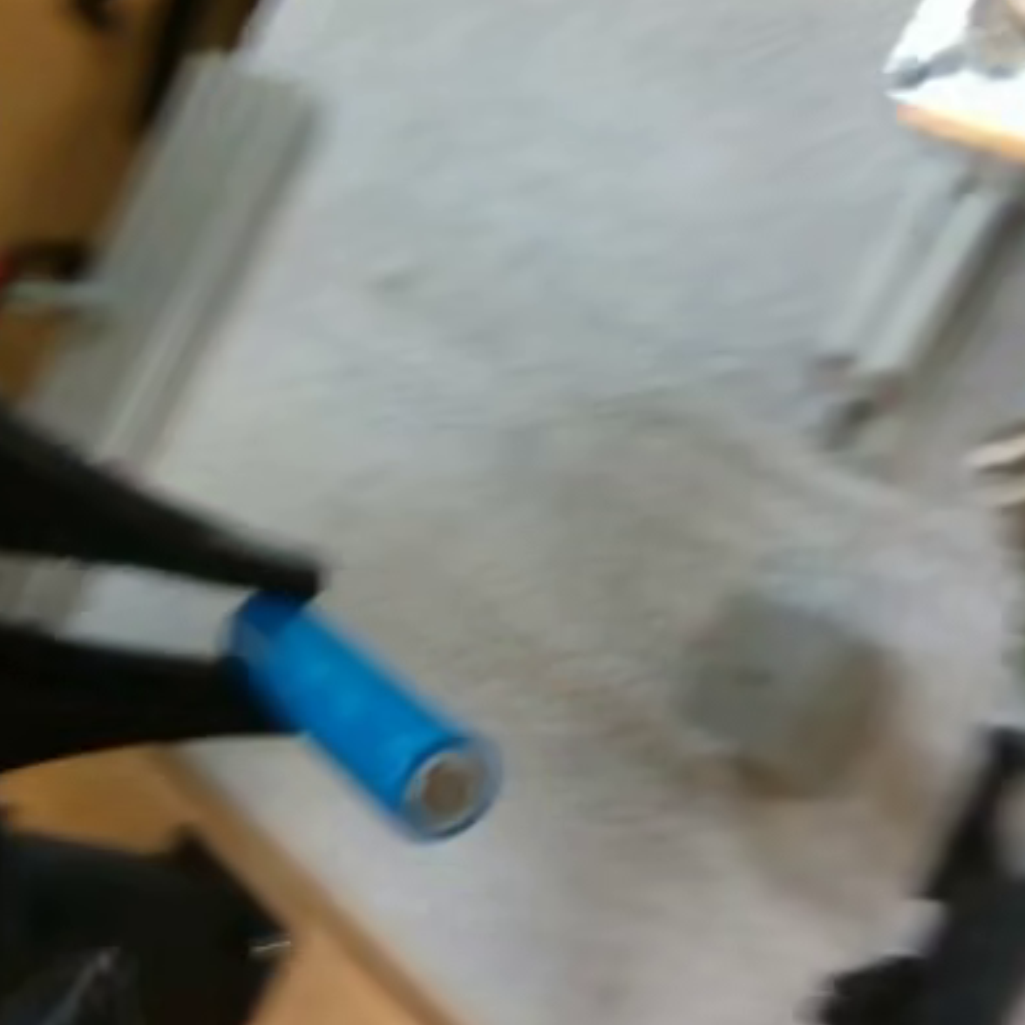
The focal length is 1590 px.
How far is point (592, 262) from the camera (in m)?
0.530
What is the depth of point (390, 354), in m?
0.585
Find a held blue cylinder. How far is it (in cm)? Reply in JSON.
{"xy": [364, 712], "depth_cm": 23.9}
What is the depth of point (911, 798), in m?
0.403
